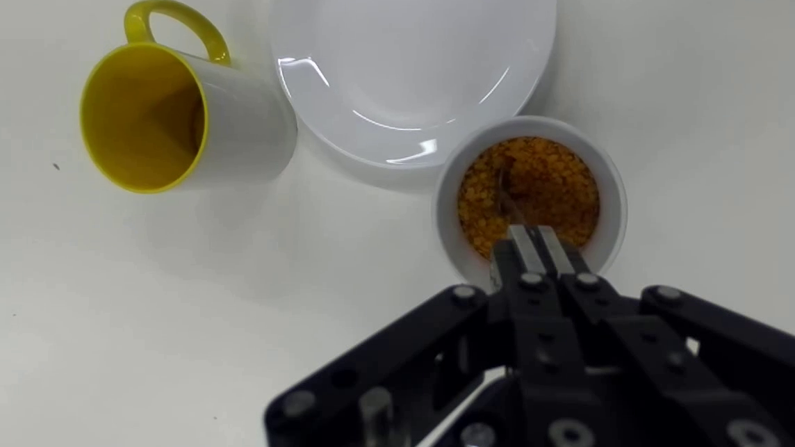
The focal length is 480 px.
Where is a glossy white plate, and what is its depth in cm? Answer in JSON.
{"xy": [418, 41], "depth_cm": 31.8}
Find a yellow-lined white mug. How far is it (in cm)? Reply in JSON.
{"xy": [250, 123], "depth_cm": 28.6}
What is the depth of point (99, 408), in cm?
39.3
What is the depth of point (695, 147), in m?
0.29
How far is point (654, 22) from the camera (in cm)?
29.1
